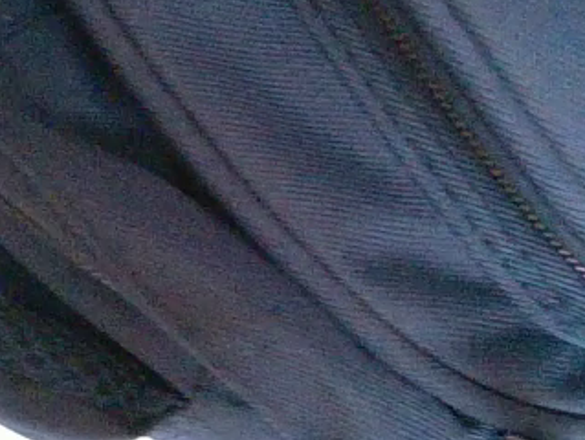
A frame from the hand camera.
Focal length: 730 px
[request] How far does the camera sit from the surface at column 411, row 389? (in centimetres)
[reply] 11.8 centimetres
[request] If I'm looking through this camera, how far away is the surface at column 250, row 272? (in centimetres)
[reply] 11.4 centimetres
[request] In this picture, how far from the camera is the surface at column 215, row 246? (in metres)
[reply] 0.113 metres
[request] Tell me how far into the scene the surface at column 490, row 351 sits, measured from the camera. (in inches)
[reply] 4.5 inches
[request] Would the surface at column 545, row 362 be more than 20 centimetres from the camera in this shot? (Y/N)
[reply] N
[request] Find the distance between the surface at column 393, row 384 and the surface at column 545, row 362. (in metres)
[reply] 0.023 metres
